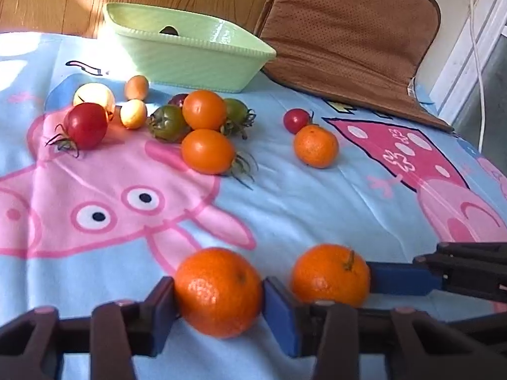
[request] Quick check: width of the tangerine in inches?
[reply] 1.4
[request] Where along the depth axis is the brown cushion, counting from the camera in inches?
[reply] 21.1
[request] What depth would a depth sensor at the camera report for the tangerine in inches?
[reply] 5.4
[request] Checking: how far is the green basket from my camera right now in inches?
[reply] 12.5
[request] How much is the distance from the green basket at column 188, row 51 to the tangerine at column 218, row 292 in inches?
[reply] 9.9
